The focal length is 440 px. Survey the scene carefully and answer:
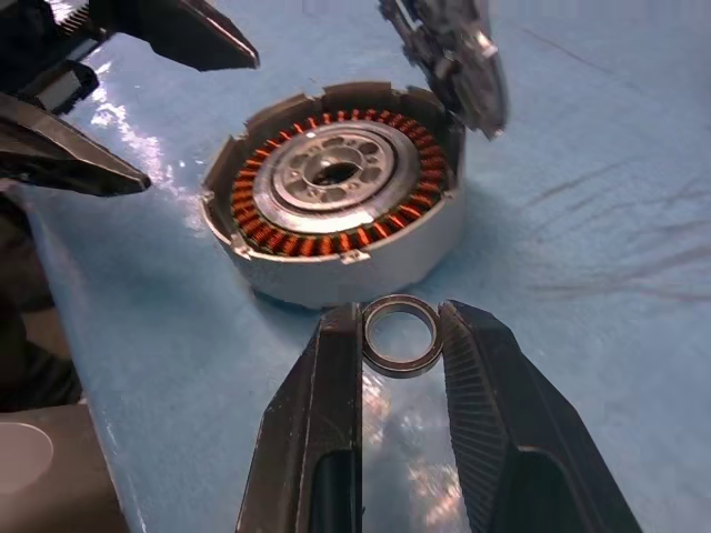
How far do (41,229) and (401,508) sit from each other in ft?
0.752

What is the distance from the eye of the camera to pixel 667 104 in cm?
19.3

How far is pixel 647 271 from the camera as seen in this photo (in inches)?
5.79

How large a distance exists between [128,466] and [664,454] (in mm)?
165

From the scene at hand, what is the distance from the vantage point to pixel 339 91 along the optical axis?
0.183 m

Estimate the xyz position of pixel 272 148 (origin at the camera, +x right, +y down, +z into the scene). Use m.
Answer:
(-0.032, -0.050, 0.179)

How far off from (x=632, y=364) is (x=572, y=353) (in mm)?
17

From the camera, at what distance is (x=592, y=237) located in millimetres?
160

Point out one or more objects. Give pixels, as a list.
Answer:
- small metal ring [401,332]

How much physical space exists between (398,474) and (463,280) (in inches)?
2.80

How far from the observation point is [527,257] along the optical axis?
16.1 cm

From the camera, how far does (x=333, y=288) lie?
0.149 m

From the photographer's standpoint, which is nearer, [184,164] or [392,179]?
[392,179]

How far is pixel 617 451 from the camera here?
0.119 meters

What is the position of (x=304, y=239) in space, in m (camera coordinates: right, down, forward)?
(-0.016, -0.010, 0.150)

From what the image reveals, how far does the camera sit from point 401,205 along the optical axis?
149 mm

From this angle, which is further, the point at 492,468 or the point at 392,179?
the point at 392,179
